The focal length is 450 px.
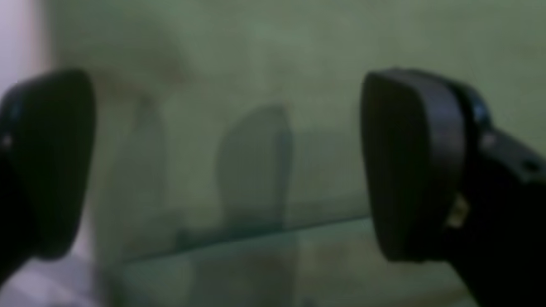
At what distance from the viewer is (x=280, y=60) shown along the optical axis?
16.3 cm

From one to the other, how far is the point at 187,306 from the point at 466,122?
128 mm

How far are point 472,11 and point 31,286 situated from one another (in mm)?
194

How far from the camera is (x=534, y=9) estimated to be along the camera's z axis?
0.18 metres

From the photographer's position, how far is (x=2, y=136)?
0.07 m

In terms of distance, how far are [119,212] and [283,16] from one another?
0.302 ft

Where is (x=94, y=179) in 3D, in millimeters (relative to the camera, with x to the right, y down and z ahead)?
(-66, 10, 163)

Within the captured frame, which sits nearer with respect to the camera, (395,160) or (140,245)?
(395,160)

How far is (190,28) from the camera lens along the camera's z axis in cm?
15.3

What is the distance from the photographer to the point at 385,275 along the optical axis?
0.625ft

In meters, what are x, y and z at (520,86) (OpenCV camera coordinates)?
(0.098, -0.027, 0.186)

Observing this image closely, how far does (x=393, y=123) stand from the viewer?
88mm

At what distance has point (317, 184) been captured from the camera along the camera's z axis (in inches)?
6.89

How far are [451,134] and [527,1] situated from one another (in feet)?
0.45

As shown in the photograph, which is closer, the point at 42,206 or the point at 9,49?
the point at 42,206

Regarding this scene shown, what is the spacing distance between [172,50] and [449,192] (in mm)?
107

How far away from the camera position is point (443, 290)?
19.9 cm

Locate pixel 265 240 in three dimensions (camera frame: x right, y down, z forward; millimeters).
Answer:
(-3, 33, 173)

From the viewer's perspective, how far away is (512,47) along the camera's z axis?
0.18 meters

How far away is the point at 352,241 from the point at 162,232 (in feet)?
0.24

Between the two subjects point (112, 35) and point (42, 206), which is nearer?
point (42, 206)
